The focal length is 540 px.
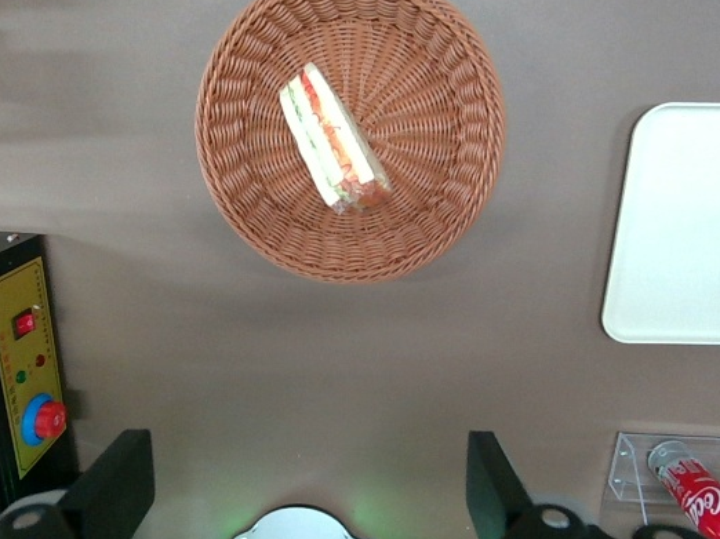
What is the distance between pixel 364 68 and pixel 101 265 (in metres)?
0.371

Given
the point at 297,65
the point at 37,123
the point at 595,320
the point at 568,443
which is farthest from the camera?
the point at 568,443

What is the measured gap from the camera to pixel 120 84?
0.546 metres

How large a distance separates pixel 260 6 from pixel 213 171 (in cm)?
15.6

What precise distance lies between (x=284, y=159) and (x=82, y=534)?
0.478m

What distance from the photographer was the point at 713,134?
54.5 cm

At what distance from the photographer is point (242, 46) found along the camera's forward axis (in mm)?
491

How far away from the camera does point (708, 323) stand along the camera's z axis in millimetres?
613

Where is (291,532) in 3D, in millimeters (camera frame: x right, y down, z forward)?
(-86, 330, 667)

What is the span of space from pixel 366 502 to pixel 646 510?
364 mm

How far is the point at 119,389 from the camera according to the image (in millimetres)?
666

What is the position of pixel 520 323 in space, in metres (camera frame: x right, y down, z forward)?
(0.186, 0.062, 0.621)

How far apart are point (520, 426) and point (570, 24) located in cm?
45.9

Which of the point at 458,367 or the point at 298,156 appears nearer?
the point at 298,156

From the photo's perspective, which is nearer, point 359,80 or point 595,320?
point 359,80

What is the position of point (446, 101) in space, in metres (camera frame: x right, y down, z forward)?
(0.086, -0.168, 0.532)

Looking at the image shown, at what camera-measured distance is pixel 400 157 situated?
551 millimetres

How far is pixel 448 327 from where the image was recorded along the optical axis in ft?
2.054

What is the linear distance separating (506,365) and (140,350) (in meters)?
0.444

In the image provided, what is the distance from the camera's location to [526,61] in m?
0.529

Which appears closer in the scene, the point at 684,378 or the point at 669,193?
the point at 669,193

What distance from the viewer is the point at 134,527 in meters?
0.134

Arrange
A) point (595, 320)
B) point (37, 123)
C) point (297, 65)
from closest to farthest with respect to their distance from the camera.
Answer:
point (297, 65)
point (37, 123)
point (595, 320)
